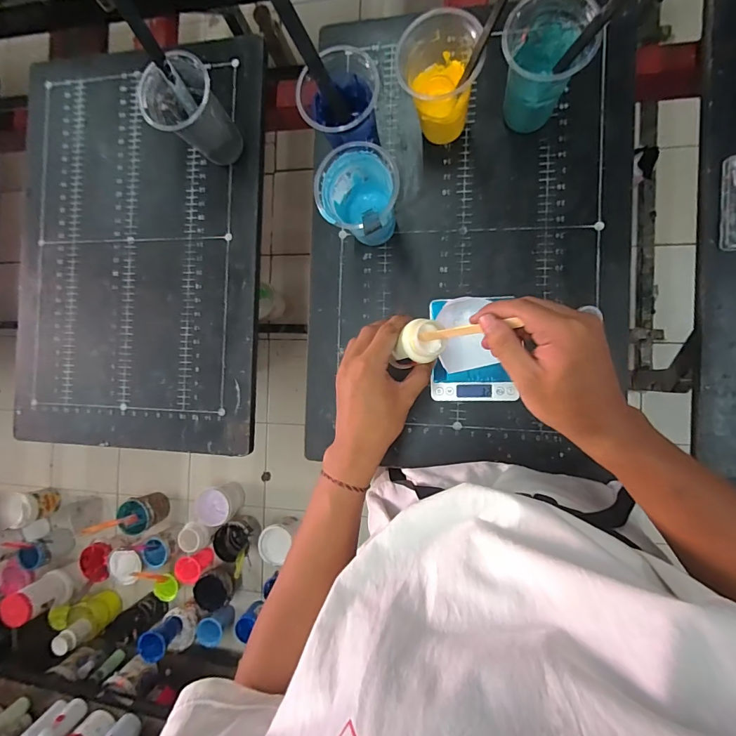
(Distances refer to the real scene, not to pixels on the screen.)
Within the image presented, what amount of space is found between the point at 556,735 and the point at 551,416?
183 mm

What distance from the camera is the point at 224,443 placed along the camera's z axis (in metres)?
0.563

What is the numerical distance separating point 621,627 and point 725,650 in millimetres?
42

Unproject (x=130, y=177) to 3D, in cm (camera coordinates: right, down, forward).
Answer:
(-35.0, -28.1, 58.9)

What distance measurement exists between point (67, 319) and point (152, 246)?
0.576 feet

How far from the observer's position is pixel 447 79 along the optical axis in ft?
1.523

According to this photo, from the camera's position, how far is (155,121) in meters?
0.466

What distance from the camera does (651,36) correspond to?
3.790 feet

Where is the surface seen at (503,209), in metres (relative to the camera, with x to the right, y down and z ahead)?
(0.171, -0.199, 0.502)

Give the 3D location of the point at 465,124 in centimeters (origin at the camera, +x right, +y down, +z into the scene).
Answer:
(12.4, -30.9, 50.8)

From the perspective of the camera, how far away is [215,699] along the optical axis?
0.958 ft

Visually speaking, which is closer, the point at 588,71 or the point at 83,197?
the point at 588,71

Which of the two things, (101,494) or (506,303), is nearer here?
(506,303)

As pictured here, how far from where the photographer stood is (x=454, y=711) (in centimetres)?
19.2

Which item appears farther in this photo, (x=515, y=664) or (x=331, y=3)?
(x=331, y=3)

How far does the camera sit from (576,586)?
0.785 feet

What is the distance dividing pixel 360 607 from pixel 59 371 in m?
0.581

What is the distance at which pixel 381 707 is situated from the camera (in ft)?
0.661

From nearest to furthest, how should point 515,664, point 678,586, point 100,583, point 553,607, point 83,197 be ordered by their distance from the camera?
point 515,664 → point 553,607 → point 678,586 → point 83,197 → point 100,583

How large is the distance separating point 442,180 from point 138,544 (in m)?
1.455

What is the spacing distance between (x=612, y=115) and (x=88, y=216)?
729 mm

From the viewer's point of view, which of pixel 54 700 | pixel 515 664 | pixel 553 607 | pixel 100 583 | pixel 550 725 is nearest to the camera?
pixel 550 725

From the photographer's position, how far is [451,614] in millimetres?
267
